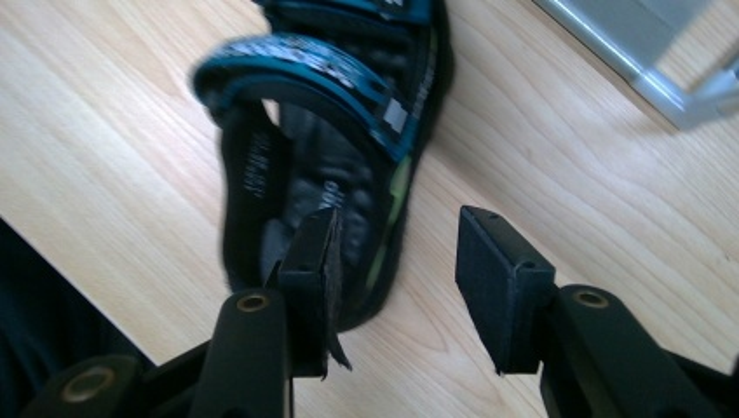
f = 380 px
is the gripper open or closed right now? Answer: it's open
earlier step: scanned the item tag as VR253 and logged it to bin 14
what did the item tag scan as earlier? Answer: VR253
Is the spot at (x=610, y=155) or the spot at (x=84, y=330) the nearer one? Answer: the spot at (x=610, y=155)
Depth comparison between the spot at (x=138, y=136) and the spot at (x=300, y=23): which is farther? Answer: the spot at (x=138, y=136)
What depth would a depth sensor at the camera report for the table at (x=508, y=128)? Answer: 18.8cm
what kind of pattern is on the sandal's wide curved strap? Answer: it has a speckled pale pattern over blue and black.
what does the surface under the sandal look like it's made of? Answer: light wood or wood laminate
